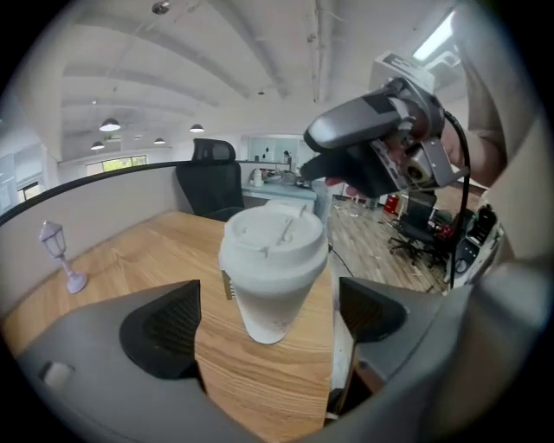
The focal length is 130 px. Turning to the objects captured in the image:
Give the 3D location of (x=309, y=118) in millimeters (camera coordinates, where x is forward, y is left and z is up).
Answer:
(4005, -1331, 3758)

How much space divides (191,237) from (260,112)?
559.3 centimetres

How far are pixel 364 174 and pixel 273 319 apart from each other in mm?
190

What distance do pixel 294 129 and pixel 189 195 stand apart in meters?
5.04

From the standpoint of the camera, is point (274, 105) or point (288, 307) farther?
point (274, 105)

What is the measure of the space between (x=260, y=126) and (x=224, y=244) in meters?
5.66

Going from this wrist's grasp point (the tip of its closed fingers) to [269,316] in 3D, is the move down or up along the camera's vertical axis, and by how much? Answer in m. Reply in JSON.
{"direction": "down", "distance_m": 0.029}

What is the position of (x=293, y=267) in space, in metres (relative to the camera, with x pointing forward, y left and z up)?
(0.075, -0.012, -0.029)

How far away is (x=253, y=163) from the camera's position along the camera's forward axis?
1609mm

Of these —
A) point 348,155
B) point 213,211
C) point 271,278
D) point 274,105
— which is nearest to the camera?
point 271,278

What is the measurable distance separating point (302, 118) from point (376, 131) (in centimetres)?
553.8

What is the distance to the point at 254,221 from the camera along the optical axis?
10.3cm

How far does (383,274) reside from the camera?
47.02 inches

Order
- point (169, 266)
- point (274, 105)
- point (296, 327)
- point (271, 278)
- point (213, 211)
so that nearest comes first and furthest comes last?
1. point (271, 278)
2. point (296, 327)
3. point (169, 266)
4. point (213, 211)
5. point (274, 105)

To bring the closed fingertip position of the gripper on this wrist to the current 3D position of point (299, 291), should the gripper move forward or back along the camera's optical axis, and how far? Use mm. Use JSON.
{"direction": "back", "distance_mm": 31}

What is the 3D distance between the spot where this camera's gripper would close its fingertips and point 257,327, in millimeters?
71

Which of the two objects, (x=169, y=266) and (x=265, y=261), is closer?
(x=265, y=261)

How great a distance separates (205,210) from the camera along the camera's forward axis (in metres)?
0.79

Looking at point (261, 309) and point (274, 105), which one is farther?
point (274, 105)

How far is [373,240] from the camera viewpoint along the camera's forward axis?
6.307 feet

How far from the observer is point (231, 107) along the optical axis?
4.14 m

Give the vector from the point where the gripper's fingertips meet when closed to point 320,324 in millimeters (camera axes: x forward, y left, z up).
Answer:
(78, -76, -133)

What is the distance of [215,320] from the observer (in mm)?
183

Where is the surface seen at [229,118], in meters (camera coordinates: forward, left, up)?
(4.370, 1.765, 4.096)

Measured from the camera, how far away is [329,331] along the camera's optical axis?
0.566ft

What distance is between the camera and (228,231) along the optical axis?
9.0 centimetres

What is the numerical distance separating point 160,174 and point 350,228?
274.8 cm
